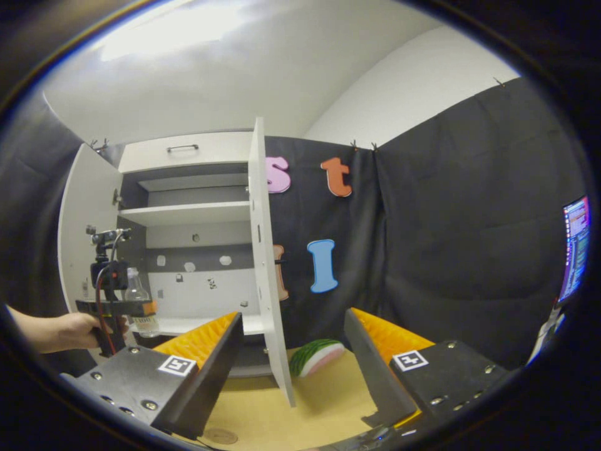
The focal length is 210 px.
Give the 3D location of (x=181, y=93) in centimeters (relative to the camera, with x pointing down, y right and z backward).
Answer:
(-164.1, -124.7, -142.5)

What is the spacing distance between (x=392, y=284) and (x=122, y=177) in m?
1.457

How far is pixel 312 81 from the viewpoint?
1692mm

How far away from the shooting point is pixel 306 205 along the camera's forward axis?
3.465 ft

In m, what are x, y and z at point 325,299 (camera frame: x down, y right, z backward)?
(0.447, 0.137, -1.004)

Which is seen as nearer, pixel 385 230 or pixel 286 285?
pixel 286 285

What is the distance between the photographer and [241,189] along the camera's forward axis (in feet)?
2.926

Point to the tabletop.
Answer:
[320,401]

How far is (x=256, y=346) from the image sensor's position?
76.8 centimetres

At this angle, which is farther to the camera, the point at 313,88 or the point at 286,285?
the point at 313,88

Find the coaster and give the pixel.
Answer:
(218, 434)

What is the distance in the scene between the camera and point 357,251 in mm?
1108

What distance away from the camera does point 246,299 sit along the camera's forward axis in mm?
783

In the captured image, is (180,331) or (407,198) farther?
(407,198)

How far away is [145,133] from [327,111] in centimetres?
243.2

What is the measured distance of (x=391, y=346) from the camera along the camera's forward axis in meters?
0.085

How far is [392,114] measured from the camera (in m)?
1.275

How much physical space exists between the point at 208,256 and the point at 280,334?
59.5 cm

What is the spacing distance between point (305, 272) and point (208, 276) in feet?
1.575
